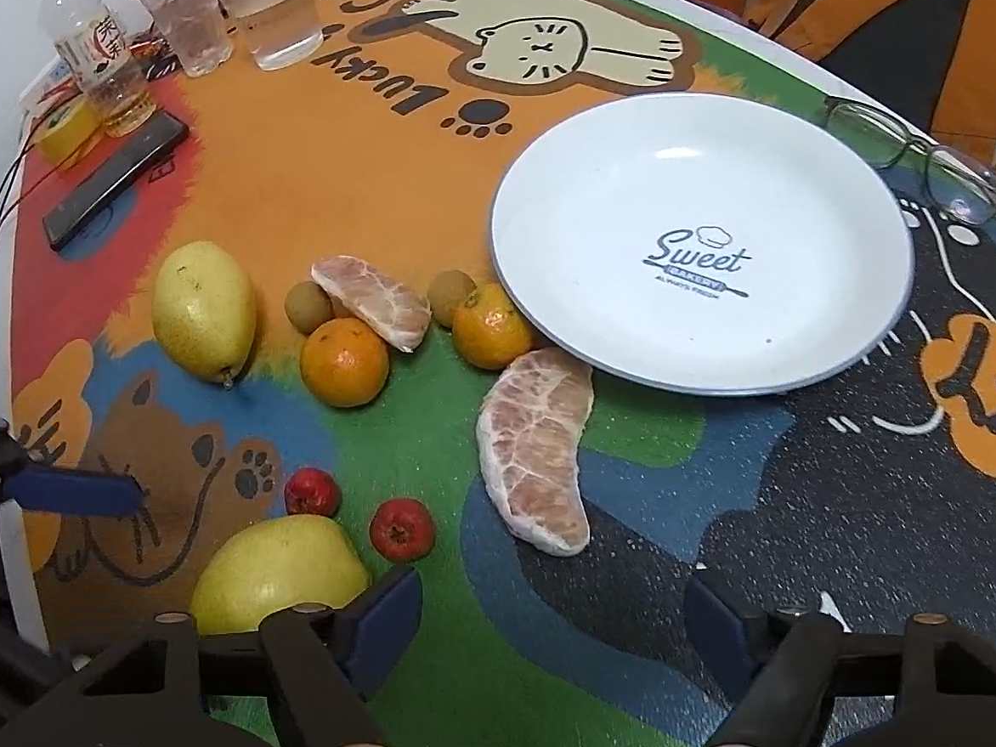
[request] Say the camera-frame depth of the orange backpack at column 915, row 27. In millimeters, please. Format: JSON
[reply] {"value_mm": 482}
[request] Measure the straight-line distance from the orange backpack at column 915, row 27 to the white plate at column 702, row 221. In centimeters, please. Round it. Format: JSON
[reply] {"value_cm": 46}
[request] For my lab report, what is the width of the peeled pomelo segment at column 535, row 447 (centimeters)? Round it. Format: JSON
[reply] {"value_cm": 4}
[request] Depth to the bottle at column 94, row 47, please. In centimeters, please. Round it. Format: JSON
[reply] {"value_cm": 41}
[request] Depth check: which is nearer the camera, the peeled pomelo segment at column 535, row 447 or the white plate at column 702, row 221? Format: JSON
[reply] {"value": "peeled pomelo segment"}
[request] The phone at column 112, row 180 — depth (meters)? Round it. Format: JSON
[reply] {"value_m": 0.43}
